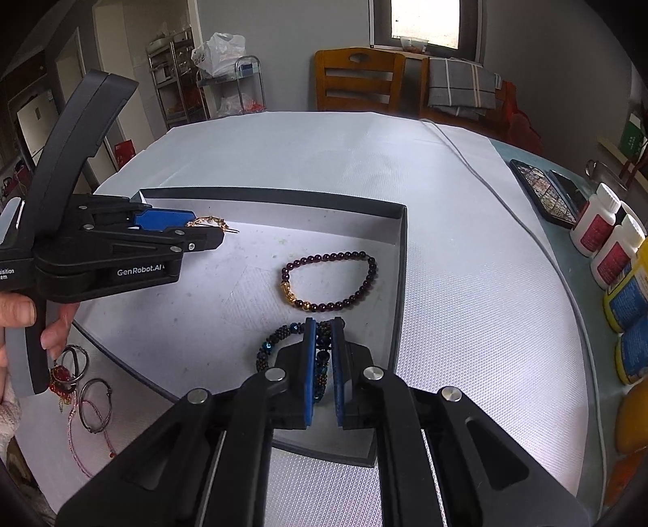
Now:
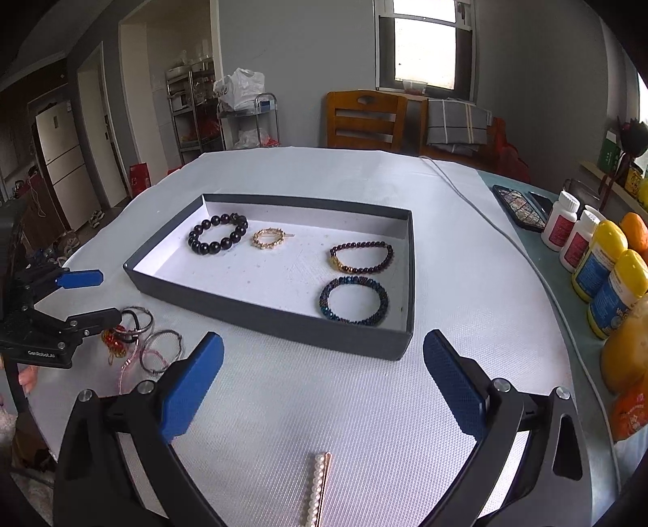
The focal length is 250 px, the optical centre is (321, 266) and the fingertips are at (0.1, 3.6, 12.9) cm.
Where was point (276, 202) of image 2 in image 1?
[223, 195]
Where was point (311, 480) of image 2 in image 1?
out of view
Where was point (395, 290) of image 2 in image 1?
[374, 336]
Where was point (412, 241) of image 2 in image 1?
[404, 250]
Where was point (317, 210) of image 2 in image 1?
[275, 205]
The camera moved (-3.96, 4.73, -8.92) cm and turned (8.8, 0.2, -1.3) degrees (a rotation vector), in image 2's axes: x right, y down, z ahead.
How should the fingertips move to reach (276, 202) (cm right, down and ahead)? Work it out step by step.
In image 1: (223, 195)
Lens distortion: too large to triangulate
Depth ≈ 30.9 cm
Right of the camera ≈ -5.7 cm
Down from the camera ≈ -8.2 cm
Offset = (right, down, depth) - fingertips = (-5.7, -8.2, 30.9) - (0.1, 3.6, 12.9) = (-5.8, -11.8, 18.0) cm
Would closing now pinch that exact spot? no
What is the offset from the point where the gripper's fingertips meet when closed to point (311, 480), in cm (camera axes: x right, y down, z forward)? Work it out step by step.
In image 1: out of view, so can't triangulate
Depth ≈ 11.4 cm
Right of the camera ≈ -0.6 cm
Down from the camera ≈ 13.5 cm
Offset = (right, down, depth) - fingertips = (-0.6, 13.5, 11.4) - (0.1, 3.6, 12.9) = (-0.7, 9.9, -1.5) cm
Would closing now pinch that exact spot? no
